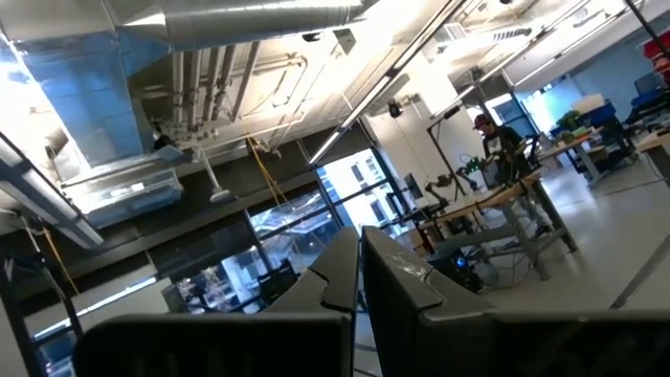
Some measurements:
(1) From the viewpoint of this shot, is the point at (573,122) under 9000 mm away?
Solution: Yes
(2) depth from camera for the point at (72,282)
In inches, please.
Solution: 157.6
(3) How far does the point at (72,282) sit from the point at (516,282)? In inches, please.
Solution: 194.0
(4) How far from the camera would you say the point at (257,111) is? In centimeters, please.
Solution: 408.8
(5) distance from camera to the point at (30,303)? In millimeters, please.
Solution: 3645
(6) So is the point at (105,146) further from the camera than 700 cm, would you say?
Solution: No
